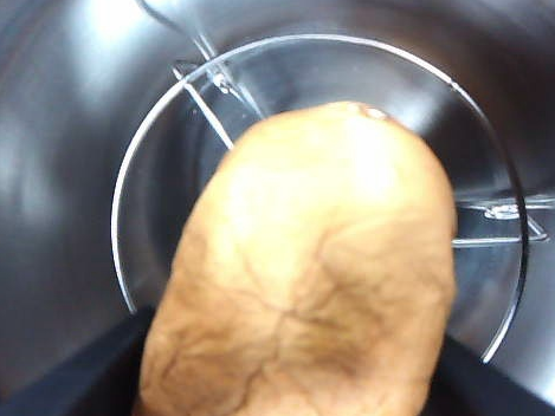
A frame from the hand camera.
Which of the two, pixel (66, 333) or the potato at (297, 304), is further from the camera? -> Farther: pixel (66, 333)
